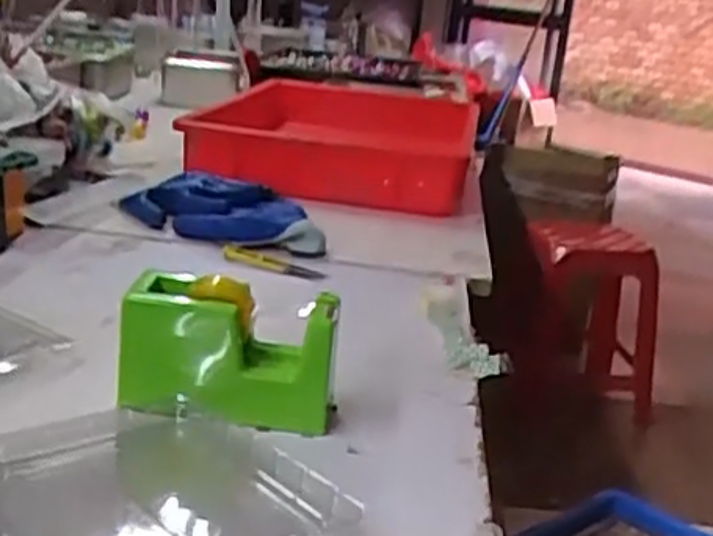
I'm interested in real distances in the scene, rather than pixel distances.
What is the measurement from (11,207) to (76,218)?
0.061 metres

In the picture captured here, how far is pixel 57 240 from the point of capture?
87.1cm

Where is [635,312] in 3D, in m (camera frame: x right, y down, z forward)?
(0.710, 0.114, 2.400)

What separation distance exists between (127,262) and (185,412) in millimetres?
284

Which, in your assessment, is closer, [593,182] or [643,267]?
[643,267]

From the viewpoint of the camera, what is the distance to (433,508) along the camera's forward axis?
1.669 ft

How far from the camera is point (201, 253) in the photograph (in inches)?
34.58

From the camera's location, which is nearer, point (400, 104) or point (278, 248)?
point (278, 248)

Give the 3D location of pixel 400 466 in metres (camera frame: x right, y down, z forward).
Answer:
(0.025, 0.115, 0.546)

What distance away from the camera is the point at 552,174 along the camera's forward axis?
2.619m

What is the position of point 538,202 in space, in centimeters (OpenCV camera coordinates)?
(48.2, -17.2, 250.5)

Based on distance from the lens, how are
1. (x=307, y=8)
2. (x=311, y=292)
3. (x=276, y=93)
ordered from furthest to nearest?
(x=307, y=8), (x=276, y=93), (x=311, y=292)

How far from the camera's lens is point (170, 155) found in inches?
43.97

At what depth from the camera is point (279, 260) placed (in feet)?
2.828

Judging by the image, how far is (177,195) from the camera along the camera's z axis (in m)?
0.947

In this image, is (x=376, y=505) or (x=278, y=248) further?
(x=278, y=248)

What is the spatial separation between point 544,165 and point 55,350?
2.224 m

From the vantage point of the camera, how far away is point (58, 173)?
1006 millimetres

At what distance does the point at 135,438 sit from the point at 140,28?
1.578 metres

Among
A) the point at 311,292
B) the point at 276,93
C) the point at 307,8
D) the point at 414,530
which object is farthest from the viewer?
the point at 307,8

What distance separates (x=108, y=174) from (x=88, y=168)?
27 millimetres

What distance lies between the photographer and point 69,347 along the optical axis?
632 mm

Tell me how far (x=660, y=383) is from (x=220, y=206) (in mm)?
2015
